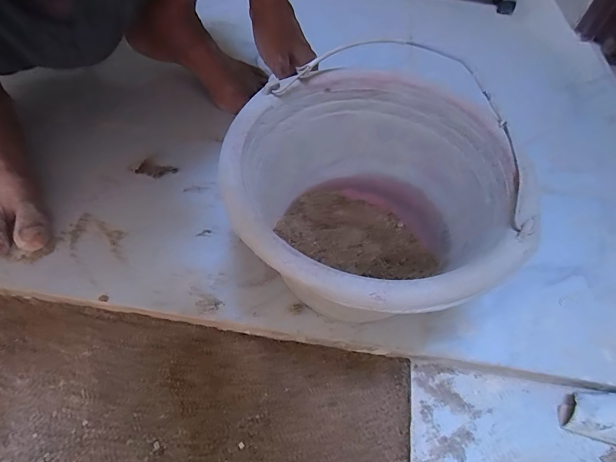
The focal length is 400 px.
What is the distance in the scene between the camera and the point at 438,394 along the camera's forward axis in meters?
0.394

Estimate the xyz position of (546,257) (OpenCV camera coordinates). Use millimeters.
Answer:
(290, 32, 483)

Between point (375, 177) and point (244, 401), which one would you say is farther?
point (375, 177)

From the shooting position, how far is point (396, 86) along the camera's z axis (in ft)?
1.297

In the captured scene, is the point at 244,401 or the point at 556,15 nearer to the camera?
the point at 244,401

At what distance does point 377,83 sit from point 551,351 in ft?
1.054

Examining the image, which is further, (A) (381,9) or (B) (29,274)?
(A) (381,9)

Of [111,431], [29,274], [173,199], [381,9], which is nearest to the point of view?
[111,431]

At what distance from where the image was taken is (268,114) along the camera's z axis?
35.6 cm

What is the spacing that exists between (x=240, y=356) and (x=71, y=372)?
0.164 meters

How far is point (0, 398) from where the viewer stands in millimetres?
378

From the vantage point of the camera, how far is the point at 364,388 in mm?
403

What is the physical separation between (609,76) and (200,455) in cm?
86.7

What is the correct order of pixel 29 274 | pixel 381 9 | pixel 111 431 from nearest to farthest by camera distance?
pixel 111 431 < pixel 29 274 < pixel 381 9

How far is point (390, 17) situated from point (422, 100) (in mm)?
572

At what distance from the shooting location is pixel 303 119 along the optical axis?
0.394 m

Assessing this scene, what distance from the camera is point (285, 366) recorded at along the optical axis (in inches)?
16.05

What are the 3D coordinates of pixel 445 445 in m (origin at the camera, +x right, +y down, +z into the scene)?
(0.127, 0.198, 0.367)

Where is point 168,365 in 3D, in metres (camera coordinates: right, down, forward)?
(-0.141, 0.135, 0.402)

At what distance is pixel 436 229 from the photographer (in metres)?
0.419

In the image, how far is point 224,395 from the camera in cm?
38.6

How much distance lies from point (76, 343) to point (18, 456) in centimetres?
10.2

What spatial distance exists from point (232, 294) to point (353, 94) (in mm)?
238
